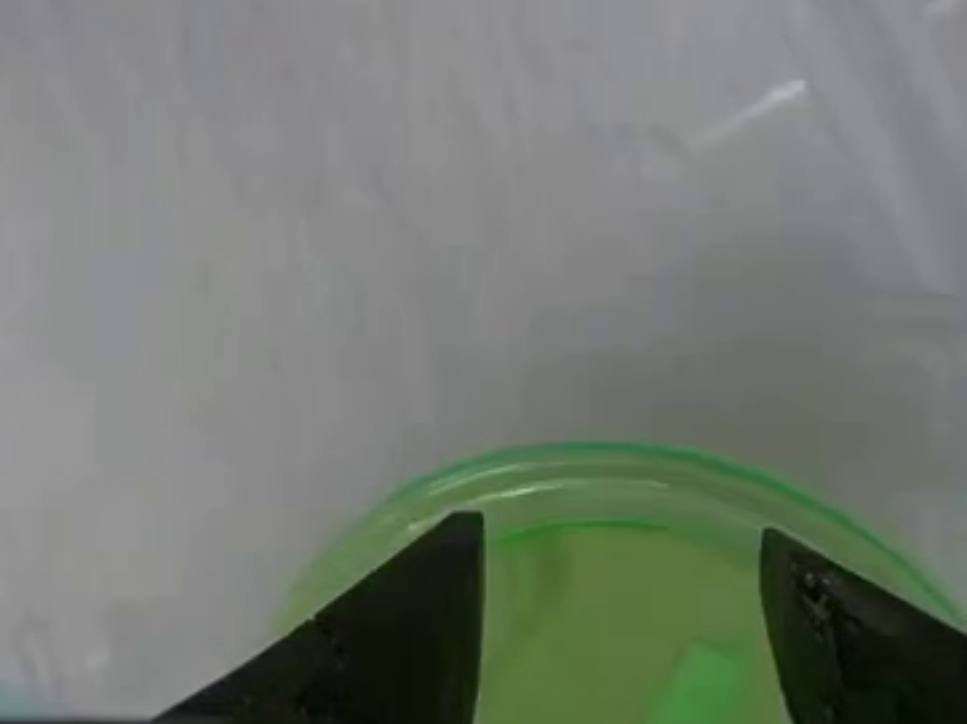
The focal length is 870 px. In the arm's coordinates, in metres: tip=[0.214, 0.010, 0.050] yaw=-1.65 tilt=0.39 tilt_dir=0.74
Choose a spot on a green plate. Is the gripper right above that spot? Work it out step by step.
Green plate: pixel (602, 709)
Spot straight below the gripper: (666, 467)
Gap right in the image ≈ -0.011 m
Gap up in the image ≈ -0.047 m
Image right, in the arm's axes = (cos(yaw), sin(yaw)) = (cos(-1.65), sin(-1.65)) = (-0.079, -0.997)
Image up, in the arm's axes = (-sin(yaw), cos(yaw)) = (0.997, -0.079)
Move = gap right × image right + gap up × image up = -0.011 × (-0.079, -0.997) + (-0.047) × (0.997, -0.079) = (-0.046, 0.015) m
Target = tip + move = (0.214, 0.010) + (-0.046, 0.015) = (0.168, 0.025) m
Length of the move = √((-0.046)² + 0.015²) = 0.048 m
Lined up (within 0.02 m)? 0.048 ≥ 0.02, so no
